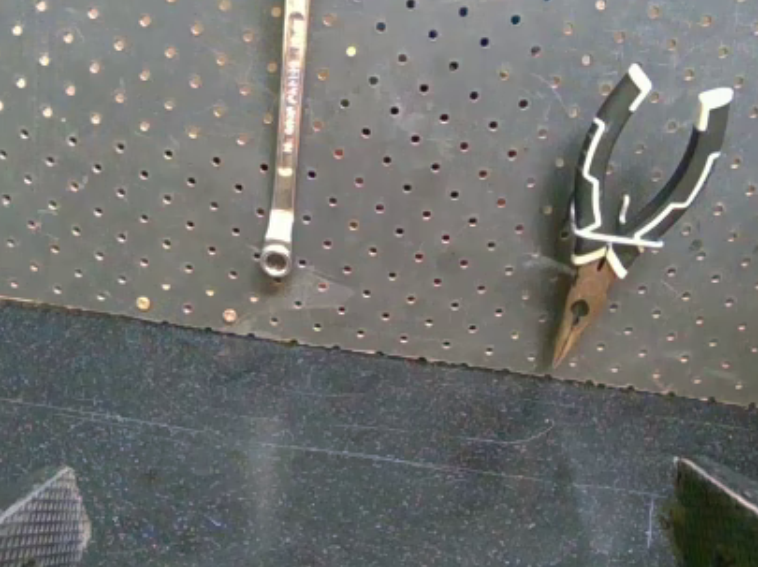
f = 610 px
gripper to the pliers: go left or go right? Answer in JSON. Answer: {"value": "right"}
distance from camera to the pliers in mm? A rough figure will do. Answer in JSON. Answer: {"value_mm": 300}
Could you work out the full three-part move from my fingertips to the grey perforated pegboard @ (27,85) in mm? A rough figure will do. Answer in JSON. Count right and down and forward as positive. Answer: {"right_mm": -193, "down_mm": -23, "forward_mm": 247}
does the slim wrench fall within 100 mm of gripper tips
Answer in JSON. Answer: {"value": false}
